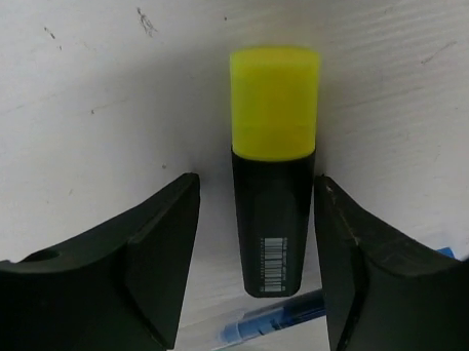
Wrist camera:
Can you estimate how wide the yellow-capped marker located at (273, 78) actually is, in m? Number only.
0.026

